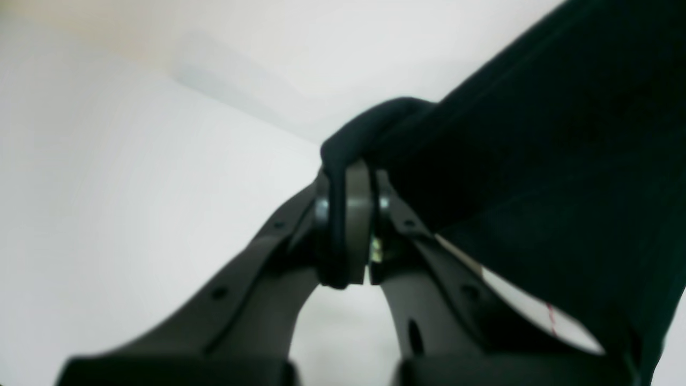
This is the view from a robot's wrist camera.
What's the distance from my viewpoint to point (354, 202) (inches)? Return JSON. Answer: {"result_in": 3.6}
